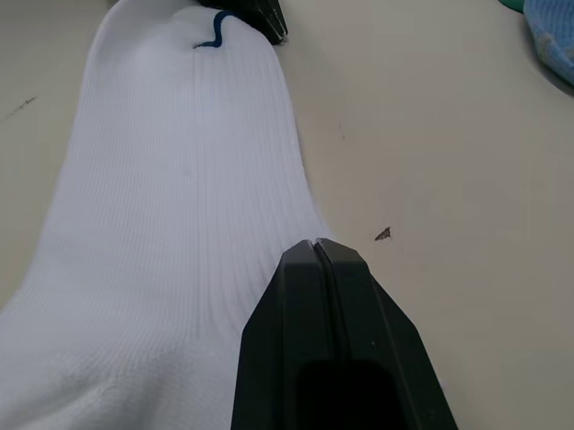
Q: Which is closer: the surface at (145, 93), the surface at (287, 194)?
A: the surface at (287, 194)
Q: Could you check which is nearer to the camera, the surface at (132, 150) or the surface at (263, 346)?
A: the surface at (263, 346)
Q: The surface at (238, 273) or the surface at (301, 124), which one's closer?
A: the surface at (238, 273)
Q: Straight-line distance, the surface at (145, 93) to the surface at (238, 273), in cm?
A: 9.0 centimeters
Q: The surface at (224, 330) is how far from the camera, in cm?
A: 8.5 centimeters
